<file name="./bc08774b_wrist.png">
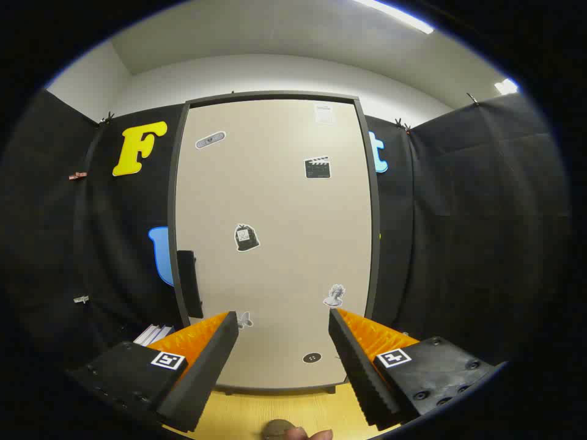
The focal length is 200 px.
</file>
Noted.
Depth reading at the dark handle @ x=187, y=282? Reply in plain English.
Roughly 32.1 cm from the viewpoint.
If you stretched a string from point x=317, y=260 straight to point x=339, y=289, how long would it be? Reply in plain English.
It comes to 8.1 cm.
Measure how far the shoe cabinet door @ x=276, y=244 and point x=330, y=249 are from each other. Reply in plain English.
Best guess: 9.8 cm.
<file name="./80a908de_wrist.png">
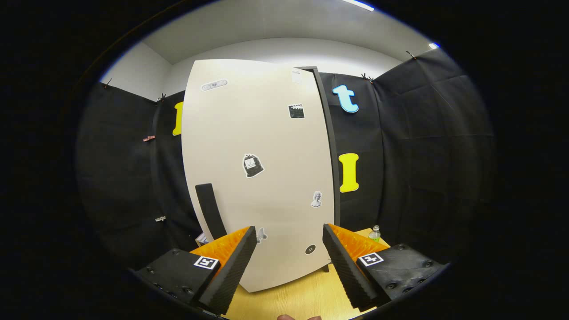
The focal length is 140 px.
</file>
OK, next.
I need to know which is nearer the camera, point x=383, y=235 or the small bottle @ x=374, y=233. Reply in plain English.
The small bottle @ x=374, y=233, by the look of it.
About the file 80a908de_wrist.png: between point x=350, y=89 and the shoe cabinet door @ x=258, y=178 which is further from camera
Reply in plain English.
The farther one is point x=350, y=89.
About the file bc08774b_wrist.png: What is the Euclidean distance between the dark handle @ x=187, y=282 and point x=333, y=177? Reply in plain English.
Somewhere around 36.3 cm.
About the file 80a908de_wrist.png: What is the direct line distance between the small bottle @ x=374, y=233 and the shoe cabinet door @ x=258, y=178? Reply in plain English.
About 68.3 cm apart.
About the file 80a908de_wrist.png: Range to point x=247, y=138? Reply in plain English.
I'd say 28.8 cm.
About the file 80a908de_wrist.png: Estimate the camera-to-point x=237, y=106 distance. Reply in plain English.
That's 27.7 cm.
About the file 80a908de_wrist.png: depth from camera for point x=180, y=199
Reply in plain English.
It's about 74.9 cm away.
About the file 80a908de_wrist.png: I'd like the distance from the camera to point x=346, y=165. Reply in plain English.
It's roughly 101.2 cm from the lens.
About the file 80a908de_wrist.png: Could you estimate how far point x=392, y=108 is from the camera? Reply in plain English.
83.1 cm from the camera.
